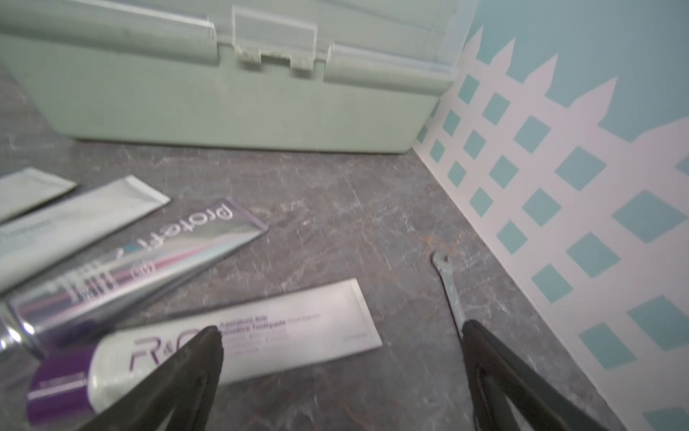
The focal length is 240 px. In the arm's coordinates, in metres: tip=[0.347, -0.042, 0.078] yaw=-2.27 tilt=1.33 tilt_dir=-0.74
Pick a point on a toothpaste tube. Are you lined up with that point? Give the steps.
Toothpaste tube: pixel (298, 329)
Spot straight below the gripper: (316, 401)
Offset right in the picture ≈ -0.017 m
Offset up in the picture ≈ 0.031 m
Picture right, in the arm's axes = (cos(yaw), sin(yaw)) = (cos(-2.27), sin(-2.27)) = (-0.644, -0.765)
Picture up, in the arm's axes = (-sin(yaw), cos(yaw)) = (0.765, -0.644)
Move = offset right × picture right + offset up × picture up = -0.017 × (-0.644, -0.765) + 0.031 × (0.765, -0.644) = (0.035, -0.007) m
Goal = tip + move = (0.347, -0.042) + (0.035, -0.007) = (0.382, -0.049) m
Length of the move = √(0.035² + (-0.007)²) = 0.036 m
Lined up (within 0.02 m)? 0.036 ≥ 0.02, so no
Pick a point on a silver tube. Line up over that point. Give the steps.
Silver tube: pixel (148, 260)
Spot straight below the gripper: (316, 401)
Offset right in the picture ≈ -0.114 m
Offset up in the picture ≈ 0.055 m
Picture right, in the arm's axes = (cos(yaw), sin(yaw)) = (cos(-2.27), sin(-2.27)) = (-0.644, -0.765)
Picture up, in the arm's axes = (-sin(yaw), cos(yaw)) = (0.765, -0.644)
Move = offset right × picture right + offset up × picture up = -0.114 × (-0.644, -0.765) + 0.055 × (0.765, -0.644) = (0.115, 0.052) m
Goal = tip + move = (0.347, -0.042) + (0.115, 0.052) = (0.462, 0.010) m
Length of the move = √(0.115² + 0.052²) = 0.126 m
Lined up to begin with (within 0.02 m)? 0.126 ≥ 0.02, so no
